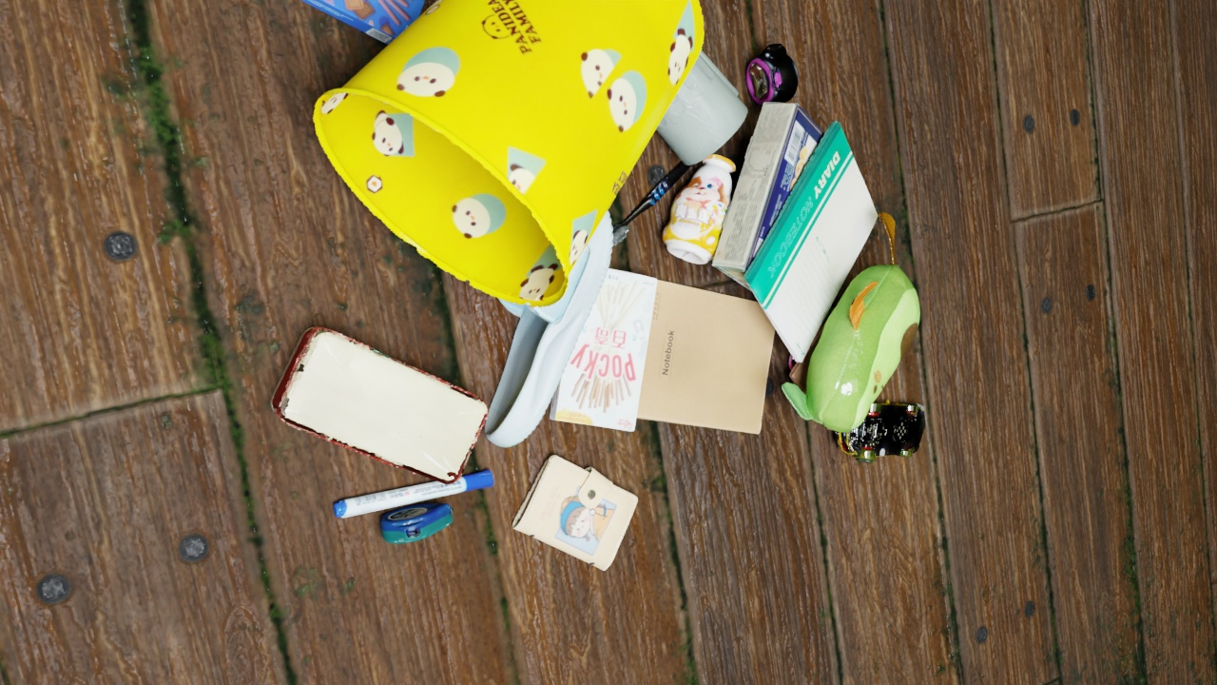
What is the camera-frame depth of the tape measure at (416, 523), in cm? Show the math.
Edges: (381, 531), (452, 515)
Physical size across the view ≈ 6.5 cm
Apparent size = √((452 - 381)² + (531 - 515)²) = 73 px
Focal length ≈ 870 px
Distance = focal length × physical size / apparent size = 870 × 6.5 / 73 = 77.5 cm
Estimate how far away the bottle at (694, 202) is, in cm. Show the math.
Edges: (718, 154), (683, 260)
Physical size across the view ≈ 11.5 cm
Apparent size = √((718 - 683)² + (260 - 154)²) = 112 px
Distance = focal length × physical size / apparent size = 870 × 11.5 / 112 = 89.3 cm
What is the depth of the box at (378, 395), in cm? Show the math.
Edges: (287, 366), (471, 450)
Physical size across the view ≈ 17.4 cm
Apparent size = √((471 - 287)² + (450 - 366)²) = 202 px
Distance = focal length × physical size / apparent size = 870 × 17.4 / 202 = 74.9 cm
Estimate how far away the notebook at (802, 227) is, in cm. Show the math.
Edges: (837, 122), (795, 361)
Physical size across the view ≈ 25.5 cm
Apparent size = √((837 - 795)² + (361 - 122)²) = 243 px
Distance = focal length × physical size / apparent size = 870 × 25.5 / 243 = 91.3 cm
